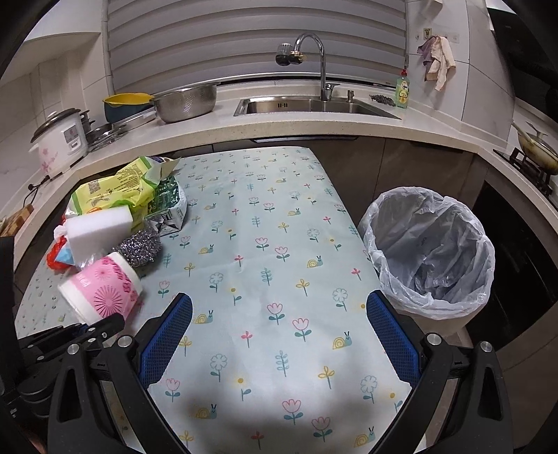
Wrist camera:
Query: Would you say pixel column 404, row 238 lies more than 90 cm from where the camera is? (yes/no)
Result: no
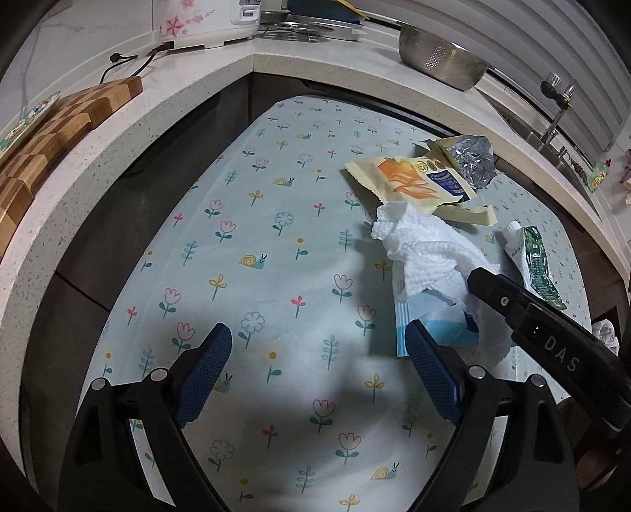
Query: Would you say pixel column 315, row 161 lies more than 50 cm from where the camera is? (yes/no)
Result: no
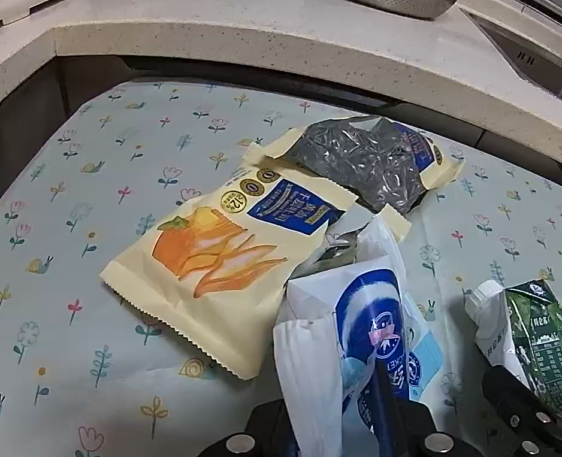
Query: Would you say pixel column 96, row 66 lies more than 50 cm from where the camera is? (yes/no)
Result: no
